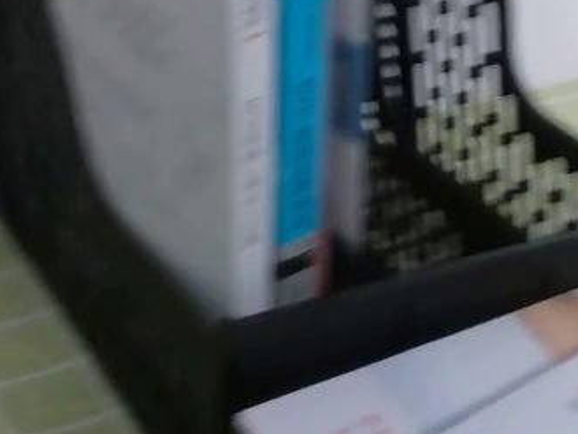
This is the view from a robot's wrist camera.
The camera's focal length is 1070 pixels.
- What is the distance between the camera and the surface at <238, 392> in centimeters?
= 40.4
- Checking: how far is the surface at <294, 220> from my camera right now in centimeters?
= 40.1
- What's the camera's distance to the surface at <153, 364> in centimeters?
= 46.1
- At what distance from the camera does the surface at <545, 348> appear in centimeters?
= 44.9
